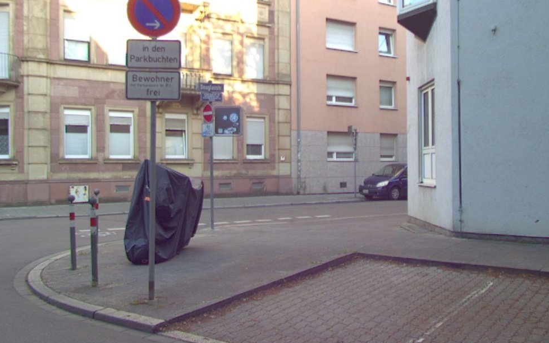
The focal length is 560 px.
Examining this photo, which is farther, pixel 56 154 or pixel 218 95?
pixel 56 154

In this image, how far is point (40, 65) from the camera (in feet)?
65.5

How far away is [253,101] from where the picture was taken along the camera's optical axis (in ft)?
82.1

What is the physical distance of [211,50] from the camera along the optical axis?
78.4 feet

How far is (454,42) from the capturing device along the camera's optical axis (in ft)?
32.8

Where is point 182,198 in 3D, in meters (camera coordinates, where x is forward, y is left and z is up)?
(8.80, 1.43, -0.41)

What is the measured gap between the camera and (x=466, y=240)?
9.77 m

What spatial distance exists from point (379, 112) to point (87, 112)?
49.1 ft

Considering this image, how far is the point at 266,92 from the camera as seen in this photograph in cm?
2545

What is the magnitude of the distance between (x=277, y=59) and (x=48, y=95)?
10.2 m

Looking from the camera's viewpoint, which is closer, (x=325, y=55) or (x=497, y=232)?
(x=497, y=232)

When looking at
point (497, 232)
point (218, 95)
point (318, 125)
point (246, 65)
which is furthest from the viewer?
point (318, 125)

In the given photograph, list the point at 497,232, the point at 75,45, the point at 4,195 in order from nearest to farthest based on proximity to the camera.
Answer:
the point at 497,232, the point at 4,195, the point at 75,45

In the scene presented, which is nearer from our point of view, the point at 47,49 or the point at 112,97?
the point at 47,49

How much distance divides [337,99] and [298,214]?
1155 centimetres

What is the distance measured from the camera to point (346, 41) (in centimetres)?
2827

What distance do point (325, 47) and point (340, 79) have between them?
1.88m

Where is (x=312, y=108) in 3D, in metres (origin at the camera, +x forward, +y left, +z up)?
(26.70, -1.81, 2.95)

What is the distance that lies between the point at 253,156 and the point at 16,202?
1011 cm

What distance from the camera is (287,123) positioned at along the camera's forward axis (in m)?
25.9

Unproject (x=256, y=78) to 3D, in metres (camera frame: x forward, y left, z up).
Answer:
(25.32, 0.80, 4.10)

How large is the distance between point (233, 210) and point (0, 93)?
9.04 m

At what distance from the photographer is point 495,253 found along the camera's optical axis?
856 centimetres
